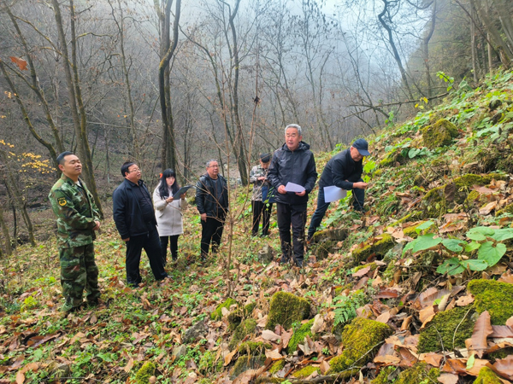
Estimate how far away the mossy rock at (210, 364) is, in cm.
292.6
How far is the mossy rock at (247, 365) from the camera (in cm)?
257.4
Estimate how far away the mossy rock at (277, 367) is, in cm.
240.5
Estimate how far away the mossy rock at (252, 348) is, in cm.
268.9
